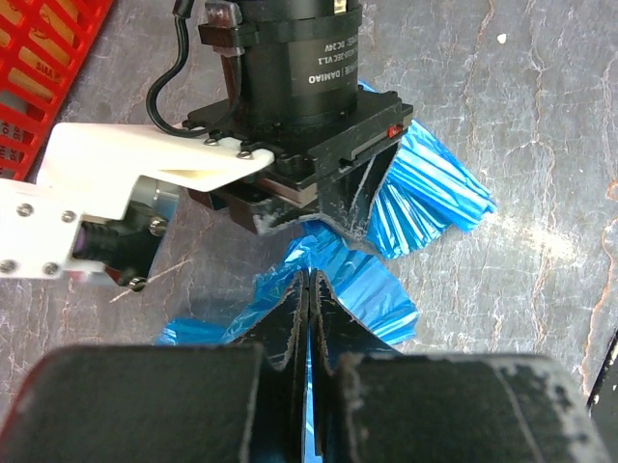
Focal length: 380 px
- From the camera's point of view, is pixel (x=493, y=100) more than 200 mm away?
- yes
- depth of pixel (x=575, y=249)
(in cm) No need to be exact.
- 26 cm
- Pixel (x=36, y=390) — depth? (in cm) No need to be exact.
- 3 cm
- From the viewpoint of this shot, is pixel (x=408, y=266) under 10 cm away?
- no
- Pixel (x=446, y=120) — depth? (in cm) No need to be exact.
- 27 cm
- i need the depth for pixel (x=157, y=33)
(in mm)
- 286 mm
